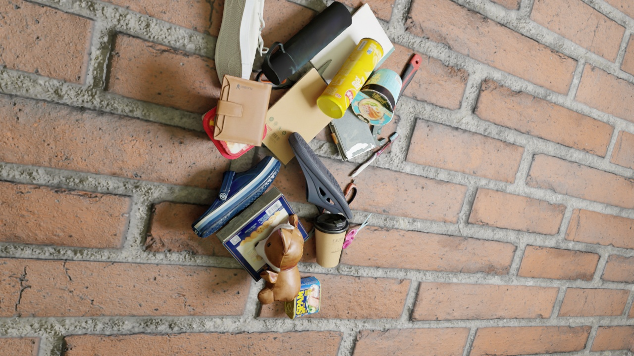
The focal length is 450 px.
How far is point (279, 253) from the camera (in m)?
1.011
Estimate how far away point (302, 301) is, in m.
1.202
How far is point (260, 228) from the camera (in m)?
1.092
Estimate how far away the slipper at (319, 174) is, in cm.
113.1
